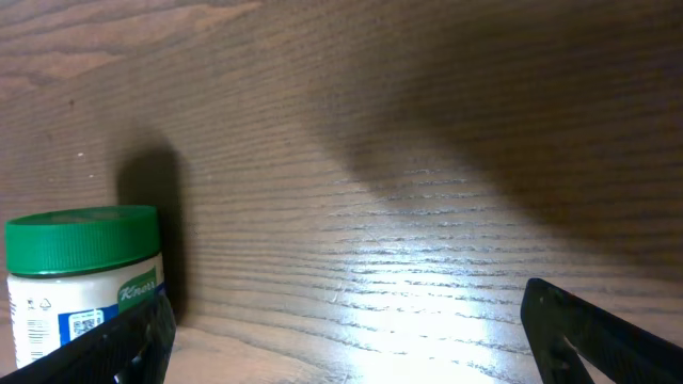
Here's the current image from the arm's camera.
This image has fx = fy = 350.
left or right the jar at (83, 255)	Left
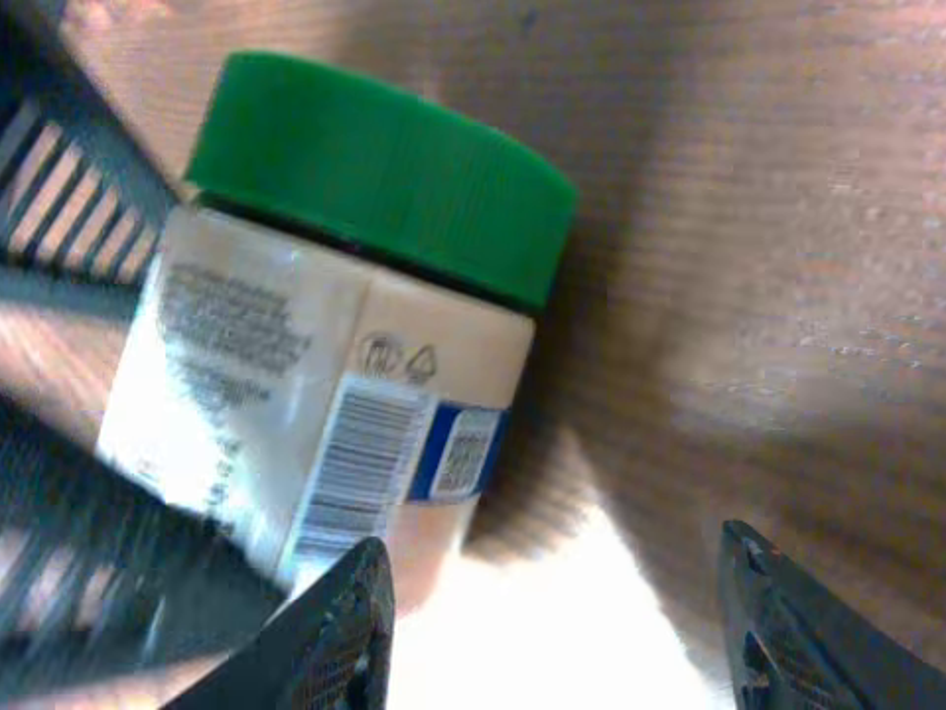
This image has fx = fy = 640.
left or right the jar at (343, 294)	Left
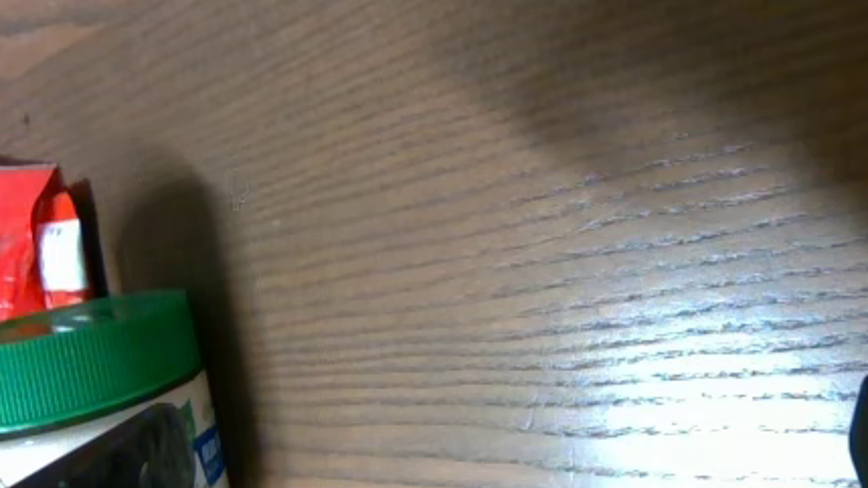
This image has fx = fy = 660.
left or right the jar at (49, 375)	Left
